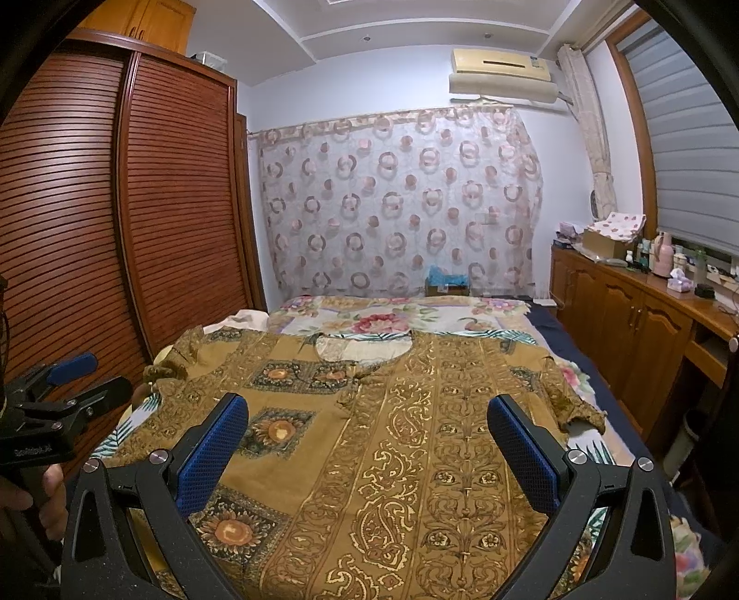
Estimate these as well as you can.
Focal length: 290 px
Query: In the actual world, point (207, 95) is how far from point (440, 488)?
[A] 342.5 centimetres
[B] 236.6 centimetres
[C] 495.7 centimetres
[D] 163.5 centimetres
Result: D
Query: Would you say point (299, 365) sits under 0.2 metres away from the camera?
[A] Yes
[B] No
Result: B
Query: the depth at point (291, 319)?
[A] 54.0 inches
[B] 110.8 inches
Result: A
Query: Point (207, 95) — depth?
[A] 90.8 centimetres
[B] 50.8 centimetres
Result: A
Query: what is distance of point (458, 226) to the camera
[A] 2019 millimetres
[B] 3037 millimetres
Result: A
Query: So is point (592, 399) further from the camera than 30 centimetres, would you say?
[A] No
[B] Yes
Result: B
